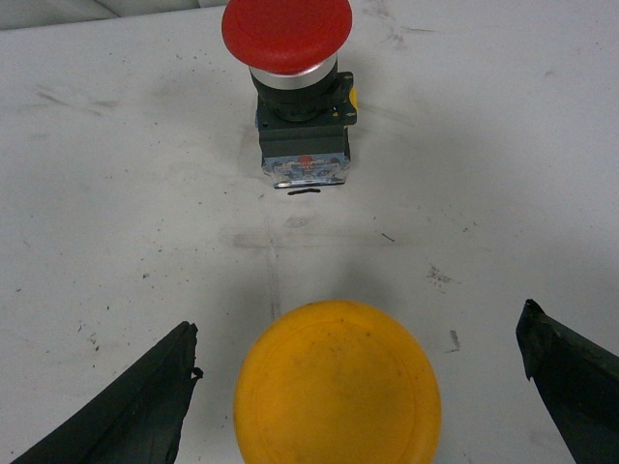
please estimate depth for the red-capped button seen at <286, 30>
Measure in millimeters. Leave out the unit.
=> 108
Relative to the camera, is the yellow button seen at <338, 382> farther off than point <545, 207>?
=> Nope.
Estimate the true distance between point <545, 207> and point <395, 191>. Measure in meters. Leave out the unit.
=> 0.062
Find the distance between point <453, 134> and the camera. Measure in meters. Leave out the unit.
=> 0.176
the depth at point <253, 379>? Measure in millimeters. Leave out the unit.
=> 72
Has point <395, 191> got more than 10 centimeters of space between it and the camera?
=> Yep.
